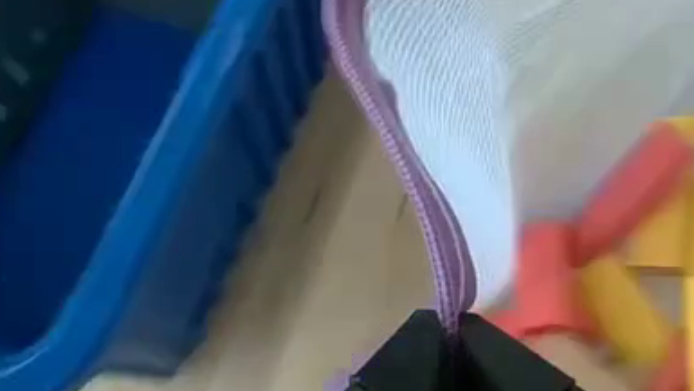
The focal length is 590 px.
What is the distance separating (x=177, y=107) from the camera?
25.3 cm

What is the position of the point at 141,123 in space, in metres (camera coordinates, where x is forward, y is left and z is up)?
(0.469, 0.159, 0.055)

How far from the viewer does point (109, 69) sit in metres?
0.490

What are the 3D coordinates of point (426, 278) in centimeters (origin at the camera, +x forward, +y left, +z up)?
(39.1, -5.4, -5.7)

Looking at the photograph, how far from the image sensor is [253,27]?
0.889 feet

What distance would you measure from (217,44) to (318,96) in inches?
8.50

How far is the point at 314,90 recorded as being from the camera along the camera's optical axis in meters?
0.479

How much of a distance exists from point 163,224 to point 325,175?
0.216 metres

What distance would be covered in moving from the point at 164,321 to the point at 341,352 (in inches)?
4.57

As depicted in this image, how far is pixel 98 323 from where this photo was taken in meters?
0.220

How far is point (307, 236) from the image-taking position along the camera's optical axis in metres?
0.427

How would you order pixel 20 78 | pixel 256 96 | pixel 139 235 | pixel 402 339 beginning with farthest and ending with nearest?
pixel 20 78 > pixel 256 96 > pixel 139 235 > pixel 402 339

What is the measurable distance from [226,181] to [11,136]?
8.73 inches

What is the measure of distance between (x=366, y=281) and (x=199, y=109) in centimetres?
19.2

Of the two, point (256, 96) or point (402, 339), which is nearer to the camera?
point (402, 339)

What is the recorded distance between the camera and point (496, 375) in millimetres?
74

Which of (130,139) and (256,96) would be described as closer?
(256,96)

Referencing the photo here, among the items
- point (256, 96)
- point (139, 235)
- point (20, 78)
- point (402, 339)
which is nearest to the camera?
point (402, 339)

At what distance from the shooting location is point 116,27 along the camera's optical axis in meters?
0.505

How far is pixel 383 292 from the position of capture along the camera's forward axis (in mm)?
394

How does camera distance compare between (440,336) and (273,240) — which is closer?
(440,336)

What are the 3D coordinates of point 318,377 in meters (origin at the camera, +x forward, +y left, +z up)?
(0.381, 0.019, -0.121)

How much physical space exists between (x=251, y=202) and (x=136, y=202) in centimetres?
17.5
